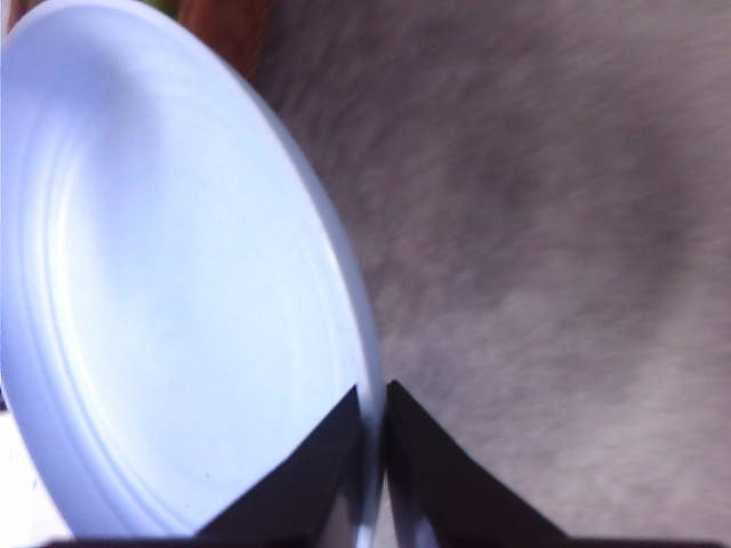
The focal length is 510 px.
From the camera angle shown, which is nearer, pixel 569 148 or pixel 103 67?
pixel 103 67

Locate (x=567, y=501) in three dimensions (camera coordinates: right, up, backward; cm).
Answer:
(6.9, -8.3, -18.8)

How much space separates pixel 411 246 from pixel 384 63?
8.4cm

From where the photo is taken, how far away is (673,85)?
167mm

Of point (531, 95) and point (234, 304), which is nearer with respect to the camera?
point (234, 304)

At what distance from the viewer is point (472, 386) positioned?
0.686 ft

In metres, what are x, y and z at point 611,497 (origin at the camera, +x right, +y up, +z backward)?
(0.082, -0.078, -0.179)

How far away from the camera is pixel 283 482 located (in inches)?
3.07

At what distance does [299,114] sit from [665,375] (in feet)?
0.652

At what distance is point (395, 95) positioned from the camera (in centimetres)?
22.9

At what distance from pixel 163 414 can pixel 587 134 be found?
0.609ft

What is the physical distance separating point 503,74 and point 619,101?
4.5 centimetres

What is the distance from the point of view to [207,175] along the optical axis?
0.150 m

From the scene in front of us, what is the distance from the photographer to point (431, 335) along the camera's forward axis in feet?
0.721

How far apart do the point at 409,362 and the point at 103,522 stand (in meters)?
0.134

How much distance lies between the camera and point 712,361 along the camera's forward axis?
0.162 meters

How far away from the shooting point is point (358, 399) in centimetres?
11.0

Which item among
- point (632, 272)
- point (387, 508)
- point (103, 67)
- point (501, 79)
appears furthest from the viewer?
point (387, 508)

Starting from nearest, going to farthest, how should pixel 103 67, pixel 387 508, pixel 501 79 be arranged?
pixel 103 67, pixel 501 79, pixel 387 508

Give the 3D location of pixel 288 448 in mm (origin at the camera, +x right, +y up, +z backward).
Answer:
(-25, -51, -151)

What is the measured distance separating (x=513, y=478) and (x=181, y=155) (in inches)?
6.51

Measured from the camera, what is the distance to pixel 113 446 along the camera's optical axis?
210mm
